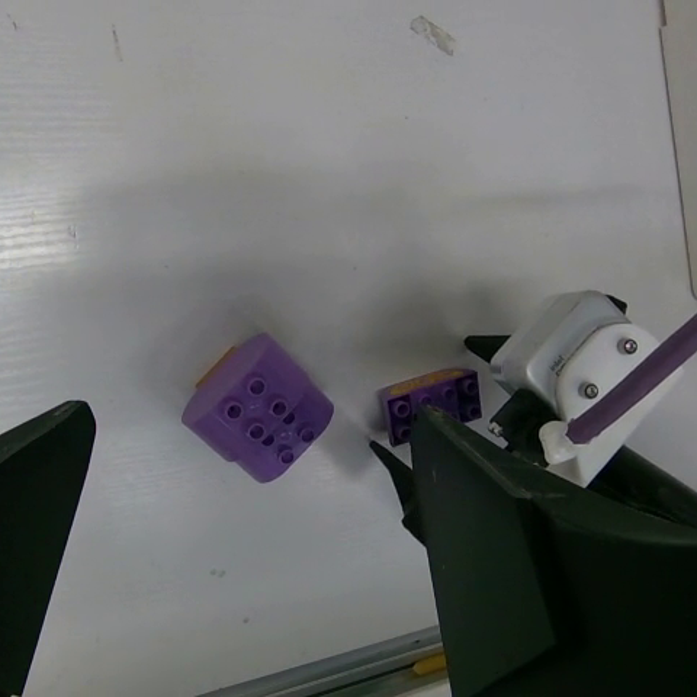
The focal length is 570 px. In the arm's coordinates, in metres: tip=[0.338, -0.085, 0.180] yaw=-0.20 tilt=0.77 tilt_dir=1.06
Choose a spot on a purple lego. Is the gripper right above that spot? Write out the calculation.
Purple lego: at (257, 407)
Spot straight below the gripper: (165, 338)
Error right in the picture ≈ 0.039 m
Error up in the picture ≈ -0.030 m
Picture right, in the arm's axes = (cos(yaw), sin(yaw)) = (cos(-0.20), sin(-0.20)) = (0.980, -0.199)
Picture up, in the arm's axes = (-sin(yaw), cos(yaw)) = (0.199, 0.980)
Move = error right × picture right + error up × picture up = 0.039 × (0.980, -0.199) + (-0.030) × (0.199, 0.980) = (0.032, -0.037) m
Goal = tip + move = (0.338, -0.085) + (0.032, -0.037) = (0.370, -0.122) m
Length of the move = √(0.032² + (-0.037)²) = 0.049 m
Lined up (within 0.02 m)? 0.049 ≥ 0.02, so no
